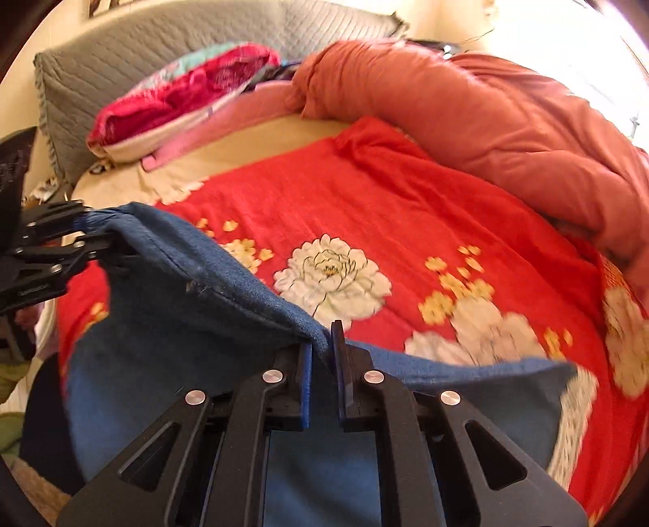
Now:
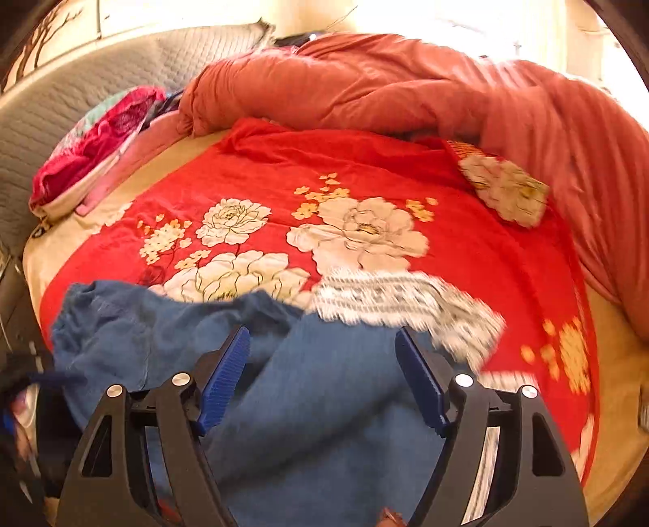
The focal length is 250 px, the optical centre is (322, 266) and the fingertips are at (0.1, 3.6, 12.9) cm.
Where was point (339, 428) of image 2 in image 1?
out of view
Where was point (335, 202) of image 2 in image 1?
[476, 306]
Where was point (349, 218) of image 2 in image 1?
[487, 343]
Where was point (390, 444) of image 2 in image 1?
out of view
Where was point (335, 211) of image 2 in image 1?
[473, 324]
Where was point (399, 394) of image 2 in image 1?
out of view
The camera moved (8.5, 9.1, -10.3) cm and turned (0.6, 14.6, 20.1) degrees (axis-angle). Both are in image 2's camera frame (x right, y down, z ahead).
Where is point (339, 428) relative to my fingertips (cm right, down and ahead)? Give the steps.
Same point in image 1: out of view, so can't triangulate
Depth by eye: about 14.3 cm
Right of the camera: about 1.2 cm
Down from the camera: about 11.0 cm
From the fingertips = (right, down, depth) - fingertips = (1.2, 11.0, 14.3) - (0.1, 3.6, 12.9) = (1.1, 7.4, 1.4) cm
Between the fingers? no
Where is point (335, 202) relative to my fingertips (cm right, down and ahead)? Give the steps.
Same point in image 1: (476, 306)
Lens distortion: too large to triangulate
Depth by eye: about 35.8 cm
Right of the camera: about 2.0 cm
Down from the camera: about -9.5 cm
From the fingertips = (right, down, depth) - fingertips = (2.0, -9.5, 35.8) - (0.1, 3.6, 12.9) = (1.9, -13.1, 22.9) cm
Between the fingers? no
